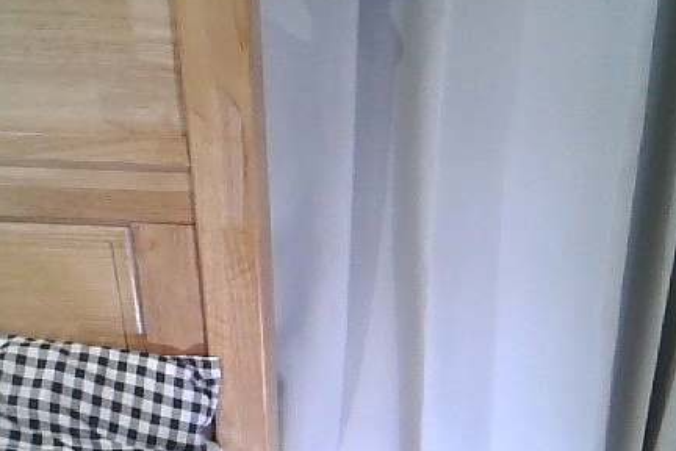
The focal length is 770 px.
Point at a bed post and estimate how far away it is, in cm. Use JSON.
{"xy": [218, 49], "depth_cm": 68.5}
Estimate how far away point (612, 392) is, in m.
1.02
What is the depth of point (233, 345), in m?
0.81
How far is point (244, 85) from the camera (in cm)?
69.6
